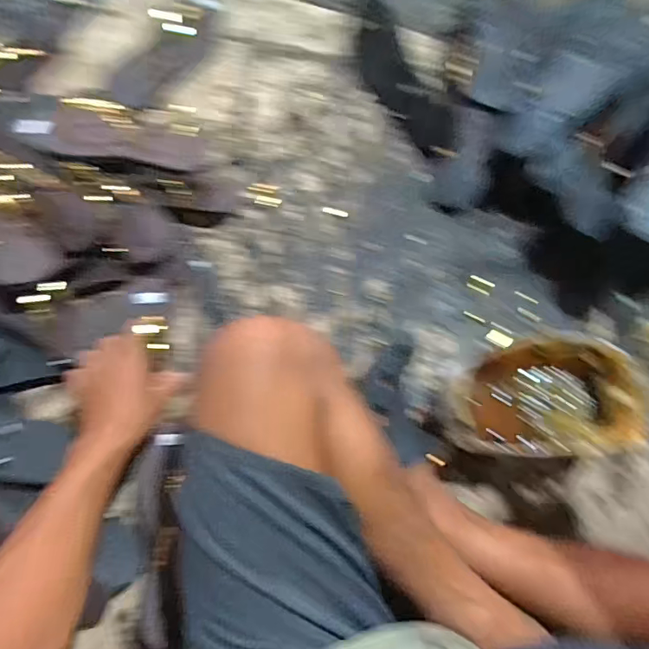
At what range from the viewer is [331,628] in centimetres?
38.4

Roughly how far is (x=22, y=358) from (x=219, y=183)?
34.1 cm

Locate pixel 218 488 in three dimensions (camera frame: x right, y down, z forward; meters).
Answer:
(-0.082, 0.127, 0.373)

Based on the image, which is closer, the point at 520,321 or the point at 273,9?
the point at 520,321

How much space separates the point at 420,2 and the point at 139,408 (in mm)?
752

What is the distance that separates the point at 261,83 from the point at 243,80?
0.029 m

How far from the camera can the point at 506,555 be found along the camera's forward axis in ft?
1.599

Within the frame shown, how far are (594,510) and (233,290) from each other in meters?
0.529

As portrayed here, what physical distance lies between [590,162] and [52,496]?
0.667m

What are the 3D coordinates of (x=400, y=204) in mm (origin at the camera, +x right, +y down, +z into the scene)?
(107, -169, 681)

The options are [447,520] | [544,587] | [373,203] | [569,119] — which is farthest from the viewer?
[373,203]

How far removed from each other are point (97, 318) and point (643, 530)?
0.718 m

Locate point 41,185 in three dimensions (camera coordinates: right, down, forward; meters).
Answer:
(-0.347, -0.170, 0.592)

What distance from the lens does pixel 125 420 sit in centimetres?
47.7

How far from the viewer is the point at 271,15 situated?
2.503 ft

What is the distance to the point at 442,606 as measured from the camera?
44.4cm

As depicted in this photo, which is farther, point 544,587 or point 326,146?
point 326,146

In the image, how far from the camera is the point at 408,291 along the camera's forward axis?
65.9cm

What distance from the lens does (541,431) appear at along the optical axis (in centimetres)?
59.2

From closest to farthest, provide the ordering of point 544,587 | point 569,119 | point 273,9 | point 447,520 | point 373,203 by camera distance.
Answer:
point 544,587 → point 447,520 → point 569,119 → point 373,203 → point 273,9

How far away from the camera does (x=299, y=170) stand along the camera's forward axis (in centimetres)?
70.6

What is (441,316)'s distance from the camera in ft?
2.127

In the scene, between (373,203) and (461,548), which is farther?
(373,203)
